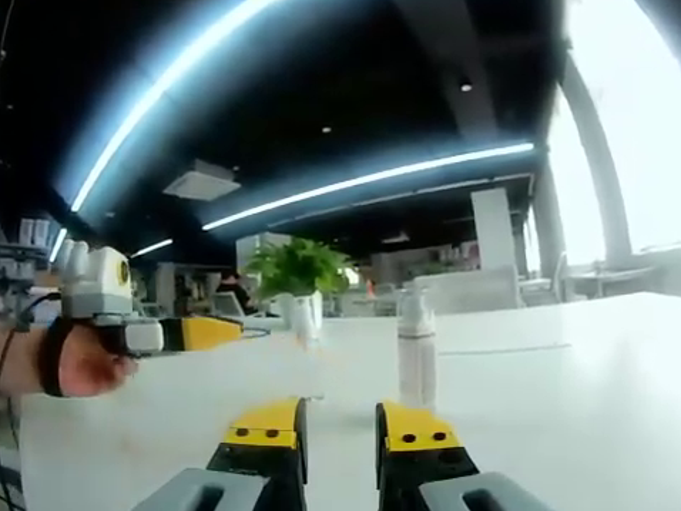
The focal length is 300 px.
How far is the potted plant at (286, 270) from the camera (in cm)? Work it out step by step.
Real size ~ 26.2 cm
Opposite edges: (256, 252), (322, 292)
Size in pixels = sqrt((322 - 256)**2 + (292 - 252)**2) = 77 px
Depth = focal length * real size / size in pixels = 300 * 26.2 / 77 = 102.1 cm
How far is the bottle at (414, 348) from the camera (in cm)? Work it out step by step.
Real size ~ 3.2 cm
Opposite edges: (399, 348), (435, 348)
Size in pixels = 435 - 399 = 36 px
Depth = focal length * real size / size in pixels = 300 * 3.2 / 36 = 26.7 cm
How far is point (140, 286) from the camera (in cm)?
487.4
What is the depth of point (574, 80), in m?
1.63
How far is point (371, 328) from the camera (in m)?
0.91
